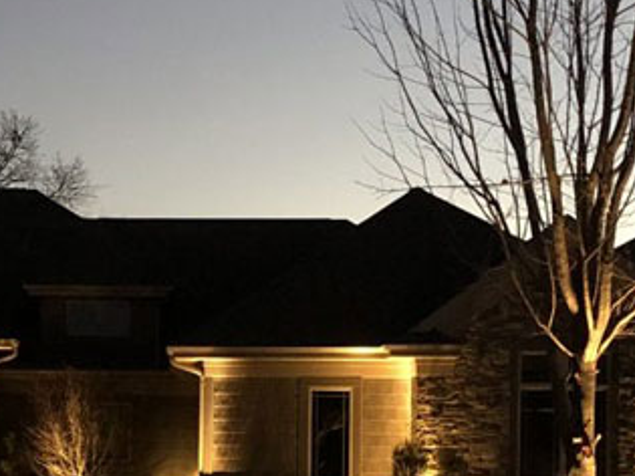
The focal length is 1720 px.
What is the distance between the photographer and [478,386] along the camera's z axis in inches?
1059

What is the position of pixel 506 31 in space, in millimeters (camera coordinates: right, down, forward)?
(1688, -1850, 15920)

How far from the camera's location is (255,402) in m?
28.1

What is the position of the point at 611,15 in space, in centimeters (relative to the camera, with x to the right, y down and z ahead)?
(256, -194, 1561)

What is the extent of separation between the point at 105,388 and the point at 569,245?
15577 millimetres

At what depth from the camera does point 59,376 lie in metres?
30.4

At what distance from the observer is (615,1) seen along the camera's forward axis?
15.6m

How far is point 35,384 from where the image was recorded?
30.7m

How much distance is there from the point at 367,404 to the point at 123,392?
508 cm

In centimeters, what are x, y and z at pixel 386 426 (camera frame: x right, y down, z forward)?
(111, 306, 2799)

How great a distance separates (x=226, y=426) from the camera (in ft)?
92.0

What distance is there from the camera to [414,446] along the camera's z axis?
88.6ft

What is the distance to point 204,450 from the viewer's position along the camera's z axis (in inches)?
1107

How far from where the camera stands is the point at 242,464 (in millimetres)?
27862

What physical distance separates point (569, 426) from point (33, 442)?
1415 cm
